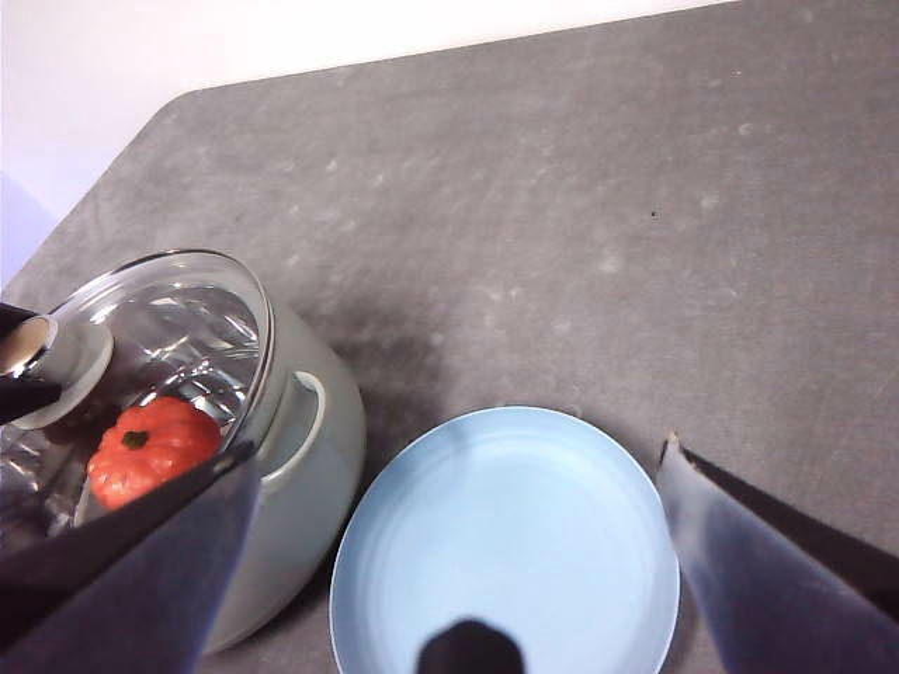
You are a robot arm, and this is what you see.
In order to align with the blue plate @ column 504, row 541, should the arm translate left or right? right
In order to align with the steamer, should the arm translate left or right? left
In order to align with the pumpkin, should the arm translate left or right? left
